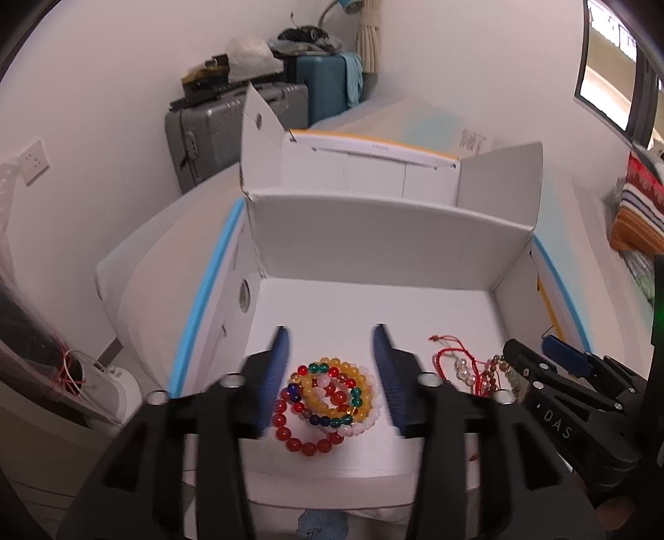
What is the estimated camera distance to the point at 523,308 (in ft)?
0.812

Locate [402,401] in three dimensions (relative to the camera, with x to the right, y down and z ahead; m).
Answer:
(0.024, 0.041, 0.073)

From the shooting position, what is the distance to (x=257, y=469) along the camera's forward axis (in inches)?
6.71

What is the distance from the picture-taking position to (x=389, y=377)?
9.1 cm

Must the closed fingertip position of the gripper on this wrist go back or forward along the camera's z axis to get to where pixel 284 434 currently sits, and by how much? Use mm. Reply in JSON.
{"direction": "forward", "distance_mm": 60}

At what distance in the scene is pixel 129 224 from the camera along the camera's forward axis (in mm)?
630

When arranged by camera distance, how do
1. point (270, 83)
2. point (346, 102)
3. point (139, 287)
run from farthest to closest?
point (346, 102) > point (270, 83) > point (139, 287)

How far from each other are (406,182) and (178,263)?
405 millimetres

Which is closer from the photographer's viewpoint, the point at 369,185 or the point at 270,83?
the point at 369,185

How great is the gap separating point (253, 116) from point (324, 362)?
25.9 cm

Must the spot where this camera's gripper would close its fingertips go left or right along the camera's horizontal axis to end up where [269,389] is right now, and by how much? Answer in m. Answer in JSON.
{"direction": "left", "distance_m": 0.021}

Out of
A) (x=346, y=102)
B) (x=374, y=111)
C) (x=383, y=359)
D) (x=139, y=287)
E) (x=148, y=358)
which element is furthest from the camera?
(x=346, y=102)

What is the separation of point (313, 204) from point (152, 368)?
282mm

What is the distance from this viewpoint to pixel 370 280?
1.012 feet

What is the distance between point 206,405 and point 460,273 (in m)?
0.310

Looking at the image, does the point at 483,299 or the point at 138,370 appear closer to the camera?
the point at 483,299

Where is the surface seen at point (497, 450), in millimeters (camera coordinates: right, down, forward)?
(47, 49, 46)

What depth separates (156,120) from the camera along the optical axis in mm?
542

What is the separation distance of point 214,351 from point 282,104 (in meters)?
0.773

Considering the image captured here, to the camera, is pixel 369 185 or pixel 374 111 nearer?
pixel 369 185

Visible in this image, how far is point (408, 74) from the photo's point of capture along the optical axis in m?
0.906

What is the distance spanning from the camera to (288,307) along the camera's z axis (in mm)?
284

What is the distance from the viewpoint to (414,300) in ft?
0.992

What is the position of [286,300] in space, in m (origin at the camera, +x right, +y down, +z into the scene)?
(-0.049, 0.032, 0.289)

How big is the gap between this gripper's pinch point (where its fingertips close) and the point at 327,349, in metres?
0.133

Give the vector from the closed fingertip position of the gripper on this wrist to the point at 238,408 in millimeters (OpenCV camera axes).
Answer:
(-29, 8, -61)

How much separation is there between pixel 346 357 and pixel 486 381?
16.1 centimetres
